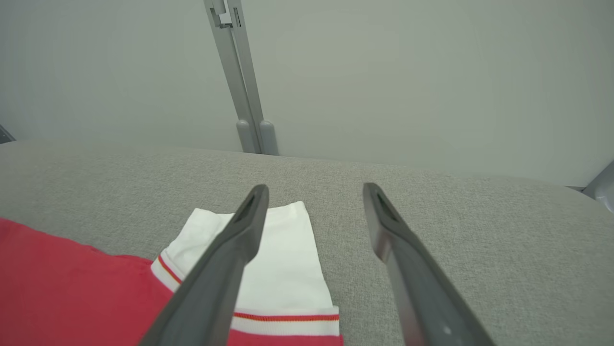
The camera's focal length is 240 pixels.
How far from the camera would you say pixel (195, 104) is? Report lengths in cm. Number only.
64.9
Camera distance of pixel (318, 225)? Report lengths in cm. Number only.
24.3
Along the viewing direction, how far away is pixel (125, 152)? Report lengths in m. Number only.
0.360
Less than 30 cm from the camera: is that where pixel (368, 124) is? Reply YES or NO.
NO
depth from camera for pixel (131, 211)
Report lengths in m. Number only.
0.262
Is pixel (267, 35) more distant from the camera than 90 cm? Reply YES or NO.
NO
